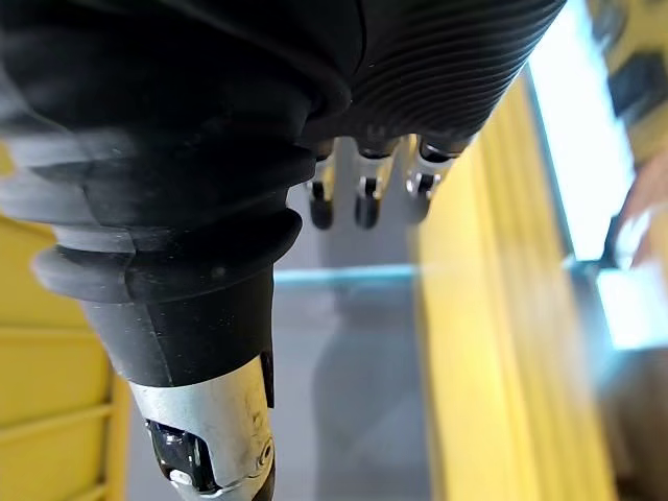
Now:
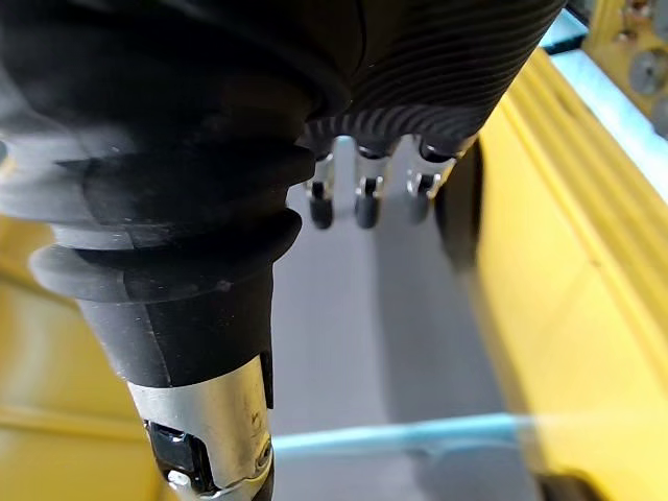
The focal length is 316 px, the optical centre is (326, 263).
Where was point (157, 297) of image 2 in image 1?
on the gripper
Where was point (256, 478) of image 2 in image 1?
on the gripper
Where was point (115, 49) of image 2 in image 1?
on the gripper
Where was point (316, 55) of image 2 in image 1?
on the gripper
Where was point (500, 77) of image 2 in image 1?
on the gripper
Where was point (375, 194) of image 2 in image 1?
on the gripper
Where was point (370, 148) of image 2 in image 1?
on the gripper
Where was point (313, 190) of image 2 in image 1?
on the gripper
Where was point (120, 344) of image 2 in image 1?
on the gripper
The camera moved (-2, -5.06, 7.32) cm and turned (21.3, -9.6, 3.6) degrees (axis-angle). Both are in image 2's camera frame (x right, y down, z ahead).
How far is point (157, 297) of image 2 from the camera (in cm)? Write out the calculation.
Same point in image 1: it moves with the camera, so can't triangulate
Estimated depth: about 6.8 cm
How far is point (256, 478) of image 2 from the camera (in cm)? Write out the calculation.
Same point in image 1: it moves with the camera, so can't triangulate
Estimated depth: about 10.2 cm
